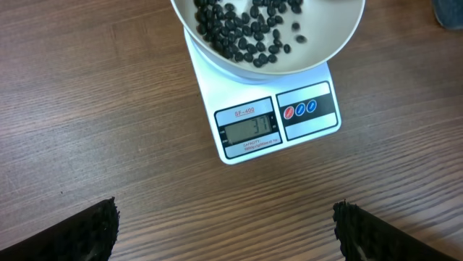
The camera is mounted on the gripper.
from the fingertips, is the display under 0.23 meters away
yep
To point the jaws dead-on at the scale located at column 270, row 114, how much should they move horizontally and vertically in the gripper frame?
0.044 meters to the right / 0.028 meters down
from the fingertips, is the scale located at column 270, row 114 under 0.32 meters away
yep
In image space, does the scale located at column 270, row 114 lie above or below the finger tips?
above
